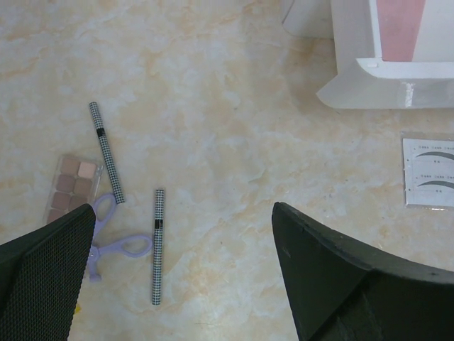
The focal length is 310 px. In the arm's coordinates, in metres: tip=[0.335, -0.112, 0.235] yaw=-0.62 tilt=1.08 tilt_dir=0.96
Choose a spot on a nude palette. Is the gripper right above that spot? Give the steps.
Nude palette: pixel (79, 172)
Where the gripper would land: (184, 225)
Gap right in the picture ≈ -0.127 m
Gap up in the picture ≈ 0.062 m
Picture right, in the arm's axes = (cos(yaw), sin(yaw)) = (cos(-0.62), sin(-0.62)) = (0.814, -0.581)
Picture up, in the arm's axes = (-sin(yaw), cos(yaw)) = (0.581, 0.814)
Move = gap right · picture right + gap up · picture up = -0.127 · (0.814, -0.581) + 0.062 · (0.581, 0.814) = (-0.067, 0.124) m
Target = tip + move = (0.335, -0.112) + (-0.067, 0.124) = (0.268, 0.012) m
Length of the move = √((-0.067)² + 0.124²) = 0.141 m
Lined up (within 0.02 m)? 0.141 ≥ 0.02, so no
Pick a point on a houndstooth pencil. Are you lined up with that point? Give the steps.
Houndstooth pencil: pixel (97, 121)
Where the gripper would land: (184, 225)
Gap right in the picture ≈ -0.106 m
Gap up in the picture ≈ 0.125 m
Picture right, in the arm's axes = (cos(yaw), sin(yaw)) = (cos(-0.62), sin(-0.62)) = (0.814, -0.581)
Picture up, in the arm's axes = (-sin(yaw), cos(yaw)) = (0.581, 0.814)
Move = gap right · picture right + gap up · picture up = -0.106 · (0.814, -0.581) + 0.125 · (0.581, 0.814) = (-0.014, 0.163) m
Target = tip + move = (0.335, -0.112) + (-0.014, 0.163) = (0.321, 0.051) m
Length of the move = √((-0.014)² + 0.163²) = 0.164 m
Lined up (within 0.02 m)? 0.164 ≥ 0.02, so no
